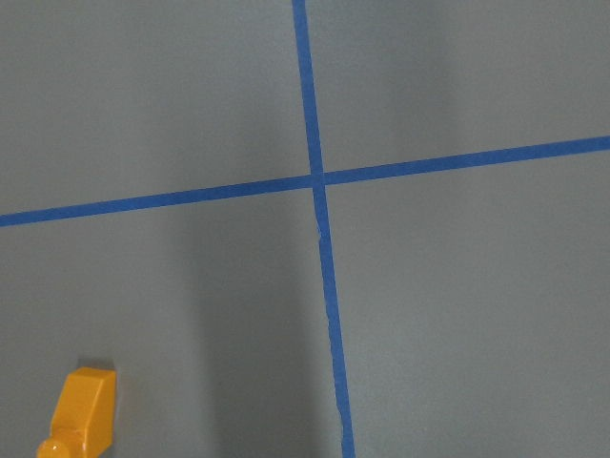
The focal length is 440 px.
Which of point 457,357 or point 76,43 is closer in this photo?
point 457,357

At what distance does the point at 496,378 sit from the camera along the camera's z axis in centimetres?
33.3

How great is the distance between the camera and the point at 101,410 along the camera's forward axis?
1.142 ft

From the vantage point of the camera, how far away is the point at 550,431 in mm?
329

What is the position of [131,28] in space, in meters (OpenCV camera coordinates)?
(-0.142, -0.161, 0.356)

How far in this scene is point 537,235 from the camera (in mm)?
326

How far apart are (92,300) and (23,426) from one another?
0.429 ft

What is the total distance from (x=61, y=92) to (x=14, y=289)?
0.565ft

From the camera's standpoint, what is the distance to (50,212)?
0.370 metres

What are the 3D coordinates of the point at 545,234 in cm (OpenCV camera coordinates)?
(17.7, 0.5, 32.5)

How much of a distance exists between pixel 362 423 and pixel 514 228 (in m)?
0.189

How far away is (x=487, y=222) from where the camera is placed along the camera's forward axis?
0.329 metres

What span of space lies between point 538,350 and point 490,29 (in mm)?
241

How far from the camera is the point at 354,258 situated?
34.2 cm

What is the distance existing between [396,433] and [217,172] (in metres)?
0.249

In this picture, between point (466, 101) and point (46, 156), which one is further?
point (46, 156)

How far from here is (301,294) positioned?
34.8 centimetres

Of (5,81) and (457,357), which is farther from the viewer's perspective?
(5,81)

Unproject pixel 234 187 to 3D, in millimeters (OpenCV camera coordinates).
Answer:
(-57, -32, 351)

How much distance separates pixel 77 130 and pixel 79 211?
0.220 feet

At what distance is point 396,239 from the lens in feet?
1.108
